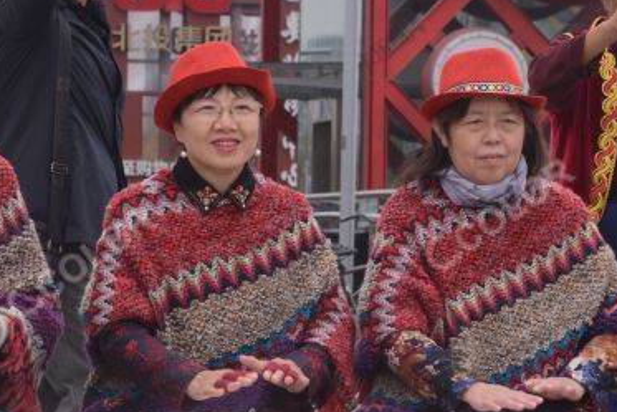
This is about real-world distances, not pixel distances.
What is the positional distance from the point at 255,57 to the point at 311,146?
35.9 feet

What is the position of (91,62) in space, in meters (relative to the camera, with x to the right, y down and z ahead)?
(-0.64, -0.43, 4.67)

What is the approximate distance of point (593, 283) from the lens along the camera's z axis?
12.2 feet

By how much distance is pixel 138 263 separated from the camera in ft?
12.0

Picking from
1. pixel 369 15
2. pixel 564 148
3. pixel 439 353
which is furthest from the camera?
pixel 369 15

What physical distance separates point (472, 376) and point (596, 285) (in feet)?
1.22

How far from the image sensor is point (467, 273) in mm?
3706

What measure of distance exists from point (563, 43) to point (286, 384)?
5.05ft

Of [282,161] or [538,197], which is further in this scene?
[282,161]

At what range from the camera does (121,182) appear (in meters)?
4.74

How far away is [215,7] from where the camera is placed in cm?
3037

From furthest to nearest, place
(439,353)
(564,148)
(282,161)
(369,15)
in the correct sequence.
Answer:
(282,161) > (369,15) > (564,148) > (439,353)

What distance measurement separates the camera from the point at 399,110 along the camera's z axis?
14.9m

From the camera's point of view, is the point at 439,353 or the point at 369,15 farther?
the point at 369,15

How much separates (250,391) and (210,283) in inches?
10.5

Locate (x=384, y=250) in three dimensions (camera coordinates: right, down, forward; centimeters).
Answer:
(18, 11, 376)

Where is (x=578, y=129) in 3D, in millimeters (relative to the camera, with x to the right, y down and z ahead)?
(783, -221, 4534)

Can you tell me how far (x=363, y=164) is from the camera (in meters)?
15.0

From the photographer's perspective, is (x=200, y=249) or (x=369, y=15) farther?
(x=369, y=15)

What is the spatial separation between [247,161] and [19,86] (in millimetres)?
1086

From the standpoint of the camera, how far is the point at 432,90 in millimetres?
14604

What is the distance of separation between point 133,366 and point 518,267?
36.9 inches

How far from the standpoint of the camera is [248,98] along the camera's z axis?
148 inches
